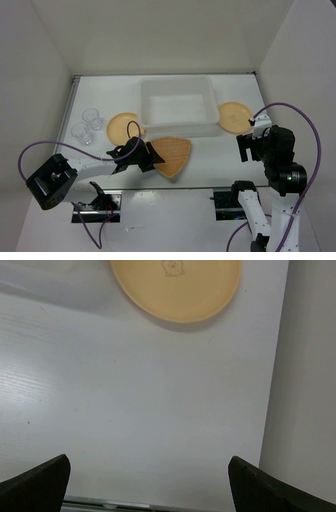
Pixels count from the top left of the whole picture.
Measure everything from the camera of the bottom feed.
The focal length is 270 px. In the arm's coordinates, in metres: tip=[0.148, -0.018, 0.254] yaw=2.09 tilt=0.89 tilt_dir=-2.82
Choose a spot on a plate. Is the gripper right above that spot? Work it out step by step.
Plate: pixel (176, 288)
Going straight down, the gripper lands at: (116, 438)
Error right in the picture: about 0.087 m
Error up in the picture: about 0.222 m
Picture right, in the arm's axes = (cos(yaw), sin(yaw)) = (cos(2.09), sin(2.09)) = (-0.496, 0.868)
Picture up, in the arm's axes = (-sin(yaw), cos(yaw)) = (-0.868, -0.496)
Move = error right * picture right + error up * picture up = 0.087 * (-0.496, 0.868) + 0.222 * (-0.868, -0.496) = (-0.236, -0.035) m
New position = tip + move = (0.148, -0.018) + (-0.236, -0.035) = (-0.088, -0.053) m
Distance to move = sqrt((-0.236)^2 + (-0.035)^2) = 0.239 m
Lined up (within 0.02 m)? 0.239 >= 0.02, so no
